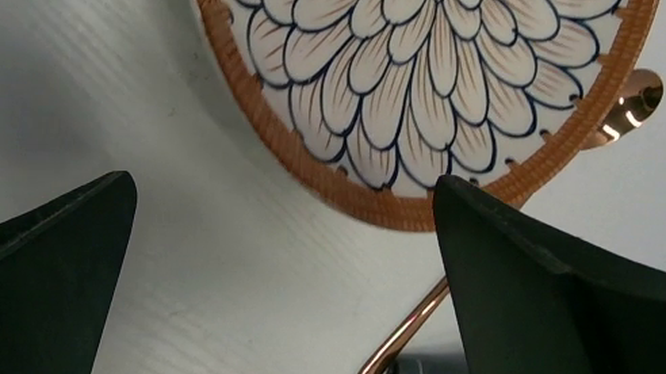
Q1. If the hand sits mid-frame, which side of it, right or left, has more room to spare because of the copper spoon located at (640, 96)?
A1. Left.

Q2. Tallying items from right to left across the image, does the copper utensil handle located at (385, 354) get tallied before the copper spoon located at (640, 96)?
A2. No.

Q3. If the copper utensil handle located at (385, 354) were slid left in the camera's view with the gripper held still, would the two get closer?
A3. Yes.

